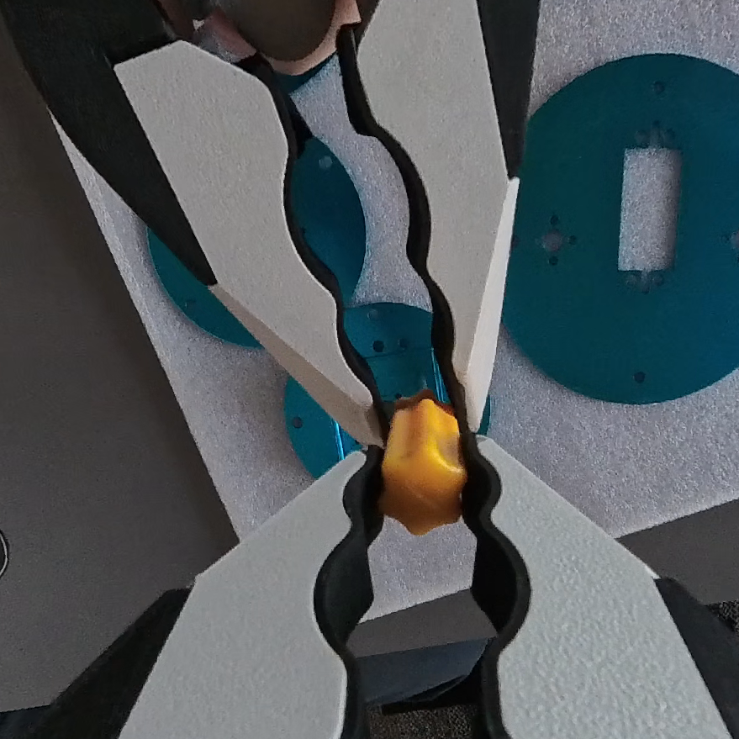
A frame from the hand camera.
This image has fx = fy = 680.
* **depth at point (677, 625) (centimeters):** 7.9
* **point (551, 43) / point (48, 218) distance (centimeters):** 19.2
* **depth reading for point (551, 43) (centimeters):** 26.1
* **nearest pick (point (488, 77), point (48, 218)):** point (488, 77)
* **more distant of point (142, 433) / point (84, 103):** point (142, 433)
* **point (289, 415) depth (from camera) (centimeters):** 27.0
